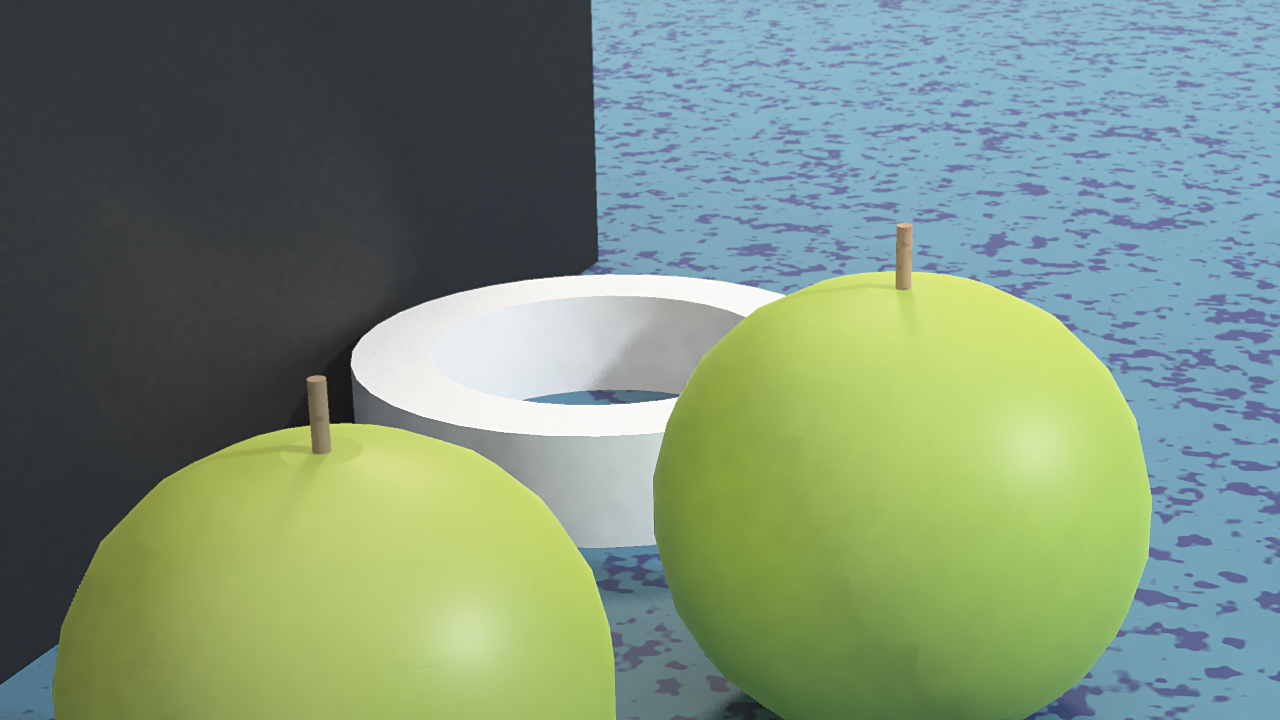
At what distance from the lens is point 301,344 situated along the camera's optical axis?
44.6 centimetres

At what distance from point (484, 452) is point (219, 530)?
0.504 feet

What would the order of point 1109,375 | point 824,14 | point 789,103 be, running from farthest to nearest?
point 824,14 → point 789,103 → point 1109,375

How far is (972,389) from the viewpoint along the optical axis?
0.300 metres

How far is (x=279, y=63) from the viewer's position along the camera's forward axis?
426 millimetres

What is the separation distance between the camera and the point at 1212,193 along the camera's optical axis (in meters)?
0.664

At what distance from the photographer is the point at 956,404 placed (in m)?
0.298

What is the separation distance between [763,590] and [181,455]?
0.495ft

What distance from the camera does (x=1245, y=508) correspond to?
421 millimetres

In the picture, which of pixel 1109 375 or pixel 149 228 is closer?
pixel 1109 375

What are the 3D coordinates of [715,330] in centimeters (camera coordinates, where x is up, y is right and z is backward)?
(0.7, 1.8, -48.2)

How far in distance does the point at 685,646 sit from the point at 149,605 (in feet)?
0.445

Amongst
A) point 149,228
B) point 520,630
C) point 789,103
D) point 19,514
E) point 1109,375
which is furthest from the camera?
point 789,103

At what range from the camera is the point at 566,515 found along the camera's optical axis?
16.04 inches

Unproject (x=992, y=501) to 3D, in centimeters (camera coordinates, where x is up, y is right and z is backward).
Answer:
(-2.0, 5.1, -29.4)

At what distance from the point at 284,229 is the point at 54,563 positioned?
9.6 centimetres

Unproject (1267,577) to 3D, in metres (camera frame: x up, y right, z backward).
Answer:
(-0.042, 0.120, -0.390)

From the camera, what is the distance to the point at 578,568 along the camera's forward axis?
27.5 cm

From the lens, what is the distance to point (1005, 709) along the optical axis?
311 millimetres

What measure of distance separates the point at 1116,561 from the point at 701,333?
7.47 inches

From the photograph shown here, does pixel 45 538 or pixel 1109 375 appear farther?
pixel 45 538

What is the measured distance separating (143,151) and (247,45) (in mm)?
41
